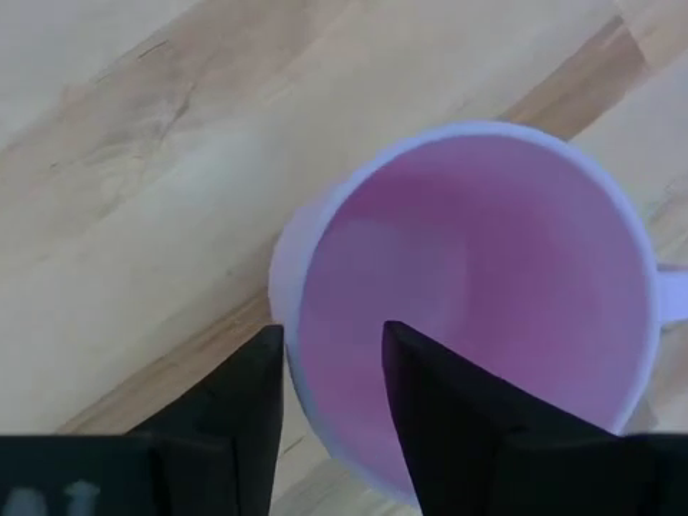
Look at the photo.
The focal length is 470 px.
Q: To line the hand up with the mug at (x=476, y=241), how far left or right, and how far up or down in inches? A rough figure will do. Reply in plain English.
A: 2 in right and 0 in up in the gripper frame.
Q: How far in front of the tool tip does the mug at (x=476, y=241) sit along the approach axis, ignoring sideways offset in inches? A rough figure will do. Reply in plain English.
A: 2 in ahead.
